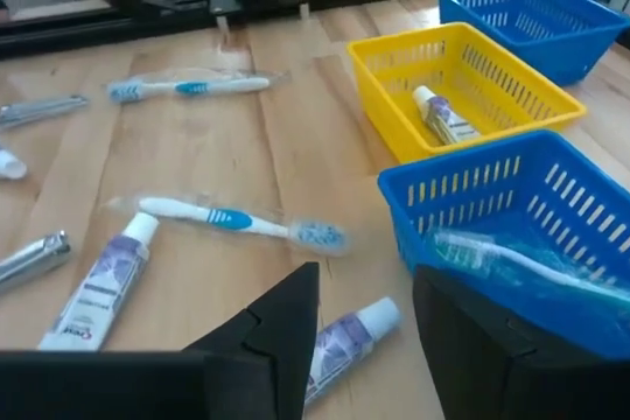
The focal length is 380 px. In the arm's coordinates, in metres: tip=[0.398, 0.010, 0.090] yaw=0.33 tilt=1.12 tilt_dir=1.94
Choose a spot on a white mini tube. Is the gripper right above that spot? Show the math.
White mini tube: pixel (78, 331)
Spot straight below the gripper: (375, 395)
Offset right in the image ≈ -0.160 m
Offset up in the image ≈ 0.032 m
Image right, in the arm's axes = (cos(yaw), sin(yaw)) = (cos(0.33), sin(0.33)) = (0.946, 0.324)
Image up, in the arm's axes = (-sin(yaw), cos(yaw)) = (-0.324, 0.946)
Move = offset right · image right + offset up · image up = -0.160 · (0.946, 0.324) + 0.032 · (-0.324, 0.946) = (-0.162, -0.022) m
New position = tip + move = (0.398, 0.010) + (-0.162, -0.022) = (0.236, -0.012) m
Length of the move = √((-0.162)² + (-0.022)²) = 0.163 m
Lined up (within 0.02 m)? 0.163 ≥ 0.02, so no
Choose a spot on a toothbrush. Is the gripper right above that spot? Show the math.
Toothbrush: pixel (130, 91)
Spot straight below the gripper: (375, 395)
Offset right in the image ≈ -0.226 m
Offset up in the image ≈ 0.281 m
Image right, in the arm's axes = (cos(yaw), sin(yaw)) = (cos(0.33), sin(0.33)) = (0.946, 0.324)
Image up, in the arm's axes = (-sin(yaw), cos(yaw)) = (-0.324, 0.946)
Move = offset right · image right + offset up · image up = -0.226 · (0.946, 0.324) + 0.281 · (-0.324, 0.946) = (-0.305, 0.193) m
New position = tip + move = (0.398, 0.010) + (-0.305, 0.193) = (0.093, 0.203) m
Length of the move = √((-0.305)² + 0.193²) = 0.361 m
Lined up (within 0.02 m)? 0.361 ≥ 0.02, so no
